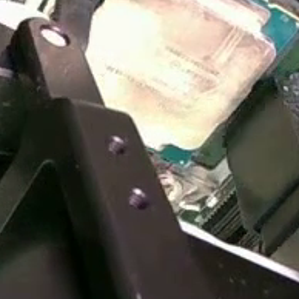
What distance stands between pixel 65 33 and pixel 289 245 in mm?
57

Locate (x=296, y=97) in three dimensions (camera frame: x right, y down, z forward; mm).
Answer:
(34, -12, 142)

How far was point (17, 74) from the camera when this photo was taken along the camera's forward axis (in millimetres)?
105

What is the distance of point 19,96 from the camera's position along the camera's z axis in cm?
10.5

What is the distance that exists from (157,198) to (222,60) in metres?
0.07

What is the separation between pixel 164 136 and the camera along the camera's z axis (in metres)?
0.16

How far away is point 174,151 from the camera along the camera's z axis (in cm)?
16.6

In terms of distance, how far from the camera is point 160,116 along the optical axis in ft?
0.51

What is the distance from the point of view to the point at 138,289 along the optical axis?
6.6cm

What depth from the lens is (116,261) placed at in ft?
0.23

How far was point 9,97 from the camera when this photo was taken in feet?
0.34

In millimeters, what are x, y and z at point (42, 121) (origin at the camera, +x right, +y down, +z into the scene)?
(-16, -4, 91)

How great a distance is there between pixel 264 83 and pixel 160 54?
0.03m

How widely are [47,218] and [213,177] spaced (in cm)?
10.1

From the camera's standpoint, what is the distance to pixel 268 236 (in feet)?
0.41

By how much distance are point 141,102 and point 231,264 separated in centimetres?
7.2

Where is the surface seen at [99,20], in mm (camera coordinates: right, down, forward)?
(-12, -30, 139)
